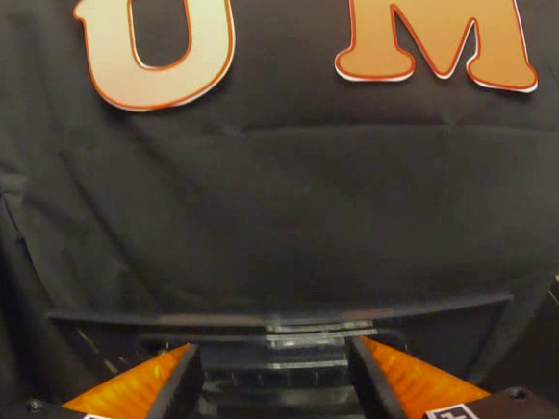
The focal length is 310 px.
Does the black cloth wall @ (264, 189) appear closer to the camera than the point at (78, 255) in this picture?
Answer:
Yes.
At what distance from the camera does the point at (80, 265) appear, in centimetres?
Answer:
65.1
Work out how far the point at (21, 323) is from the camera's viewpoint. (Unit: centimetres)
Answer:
53.5
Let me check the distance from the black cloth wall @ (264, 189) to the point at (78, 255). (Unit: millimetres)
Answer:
510
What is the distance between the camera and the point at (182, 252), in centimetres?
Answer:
64.2
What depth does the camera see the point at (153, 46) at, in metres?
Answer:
0.439
